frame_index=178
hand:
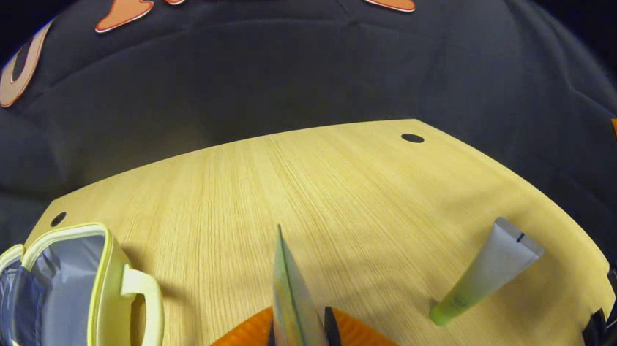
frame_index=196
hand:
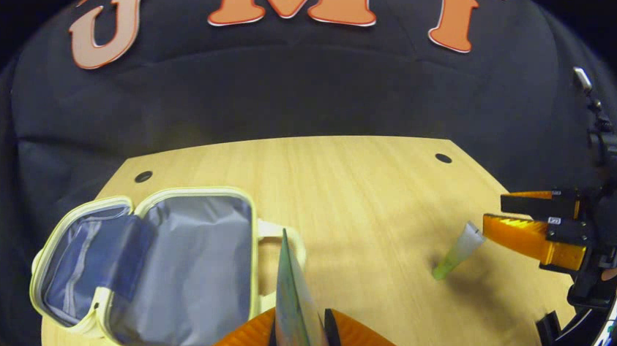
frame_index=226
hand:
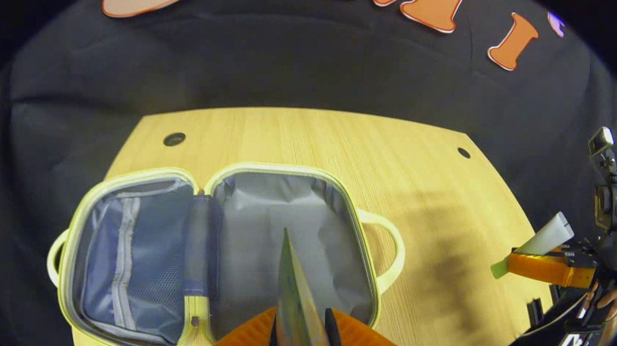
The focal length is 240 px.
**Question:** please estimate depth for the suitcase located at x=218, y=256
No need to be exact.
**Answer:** 12 in

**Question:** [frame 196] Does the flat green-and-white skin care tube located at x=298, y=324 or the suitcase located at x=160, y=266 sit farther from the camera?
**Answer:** The suitcase

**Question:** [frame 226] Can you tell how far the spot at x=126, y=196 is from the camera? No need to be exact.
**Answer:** 12 in

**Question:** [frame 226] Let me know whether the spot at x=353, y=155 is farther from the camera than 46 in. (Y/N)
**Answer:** N

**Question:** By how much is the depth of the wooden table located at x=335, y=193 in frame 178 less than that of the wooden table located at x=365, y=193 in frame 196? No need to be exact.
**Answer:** 6 in

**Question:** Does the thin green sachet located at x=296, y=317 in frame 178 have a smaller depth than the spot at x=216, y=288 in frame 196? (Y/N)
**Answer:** Y

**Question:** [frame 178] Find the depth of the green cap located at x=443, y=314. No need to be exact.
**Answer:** 5 in

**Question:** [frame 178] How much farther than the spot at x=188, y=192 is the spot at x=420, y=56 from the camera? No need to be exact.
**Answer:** 7 in

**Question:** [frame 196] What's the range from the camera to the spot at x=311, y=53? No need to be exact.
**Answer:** 20 in

